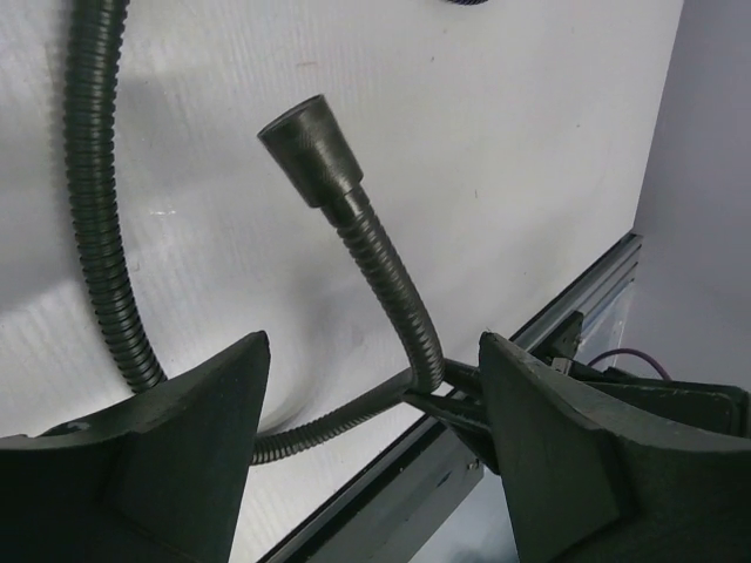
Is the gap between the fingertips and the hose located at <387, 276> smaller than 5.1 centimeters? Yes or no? Yes
